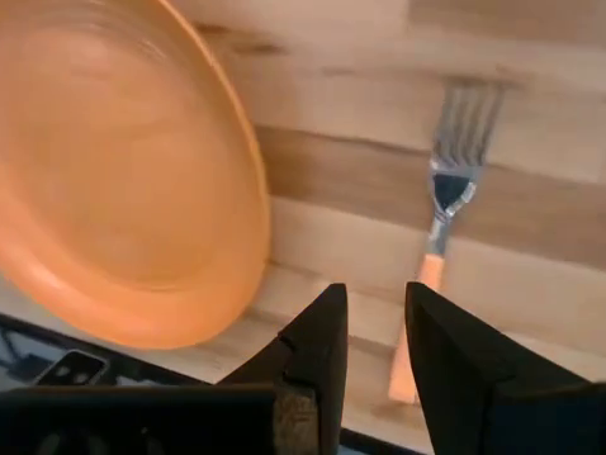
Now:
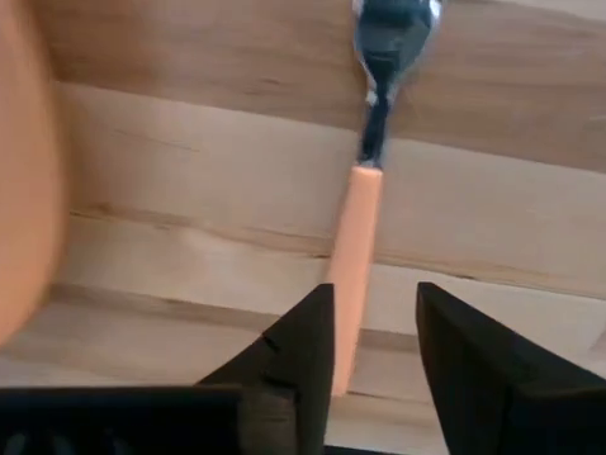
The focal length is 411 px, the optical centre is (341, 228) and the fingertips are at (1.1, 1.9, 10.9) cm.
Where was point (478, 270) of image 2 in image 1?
[513, 326]
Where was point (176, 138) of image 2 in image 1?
[320, 227]
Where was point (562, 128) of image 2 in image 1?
[562, 239]
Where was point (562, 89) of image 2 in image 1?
[559, 216]
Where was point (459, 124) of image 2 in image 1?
[494, 233]
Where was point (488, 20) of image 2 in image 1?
[509, 178]
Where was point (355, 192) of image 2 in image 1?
[426, 267]
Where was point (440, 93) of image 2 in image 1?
[482, 214]
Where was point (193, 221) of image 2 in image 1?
[322, 275]
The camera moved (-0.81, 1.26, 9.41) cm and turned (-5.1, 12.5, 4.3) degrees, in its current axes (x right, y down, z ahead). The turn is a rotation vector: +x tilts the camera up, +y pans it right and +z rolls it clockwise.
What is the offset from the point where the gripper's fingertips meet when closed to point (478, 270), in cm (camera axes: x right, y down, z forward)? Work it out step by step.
In image 1: (513, 326)
Lens distortion: small
Corrected for the turn = (513, 326) rotated by (5.1, -12.5, -4.3) degrees = (418, 274)
Parallax in x = 418 - 478 = -60 px
Pixels from centre = 418 - 341 = 77 px
Depth = (focal length × move right - pixels from centre × move ahead) / parallax = (411 × (-0.81) - 77 × 9.41) / (-60) = (-332.91 - 724.57) / (-60) = -1057.48 / (-60) = 17.6 cm
Right of the camera = (x - centre x) × depth / focal length = (478 - 341) × 17.6 / 411 = 5.9 cm
Down from the camera = (y - centre y) × depth / focal length = (270 - 228) × 17.6 / 411 = 1.8 cm
From the fingertips = (right, down, depth) - fingertips = (5.9, 1.8, 17.6) - (1.1, 1.9, 10.9) = (4.8, -0.1, 6.7) cm
Between the fingers? no
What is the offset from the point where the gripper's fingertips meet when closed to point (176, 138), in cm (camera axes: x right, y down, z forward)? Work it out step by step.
In image 1: (320, 227)
Lens distortion: small
Corrected for the turn = (320, 227) rotated by (5.1, -12.5, -4.3) degrees = (226, 195)
Parallax in y = 195 - 138 = 57 px
Pixels from centre = 195 - 228 = -33 px
Depth = (focal length × move down - pixels from centre × move ahead) / parallax = (411 × 1.26 - (-33) × 9.41) / 57 = (517.86 - (-310.53)) / 57 = 828.39 / 57 = 14.5 cm
Right of the camera = (x - centre x) × depth / focal length = (176 - 341) × 14.5 / 411 = -5.8 cm
Down from the camera = (y - centre y) × depth / focal length = (138 - 228) × 14.5 / 411 = -3.2 cm
From the fingertips = (right, down, depth) - fingertips = (-5.8, -3.2, 14.5) - (1.1, 1.9, 10.9) = (-6.9, -5.1, 3.6) cm
Between the fingers? no
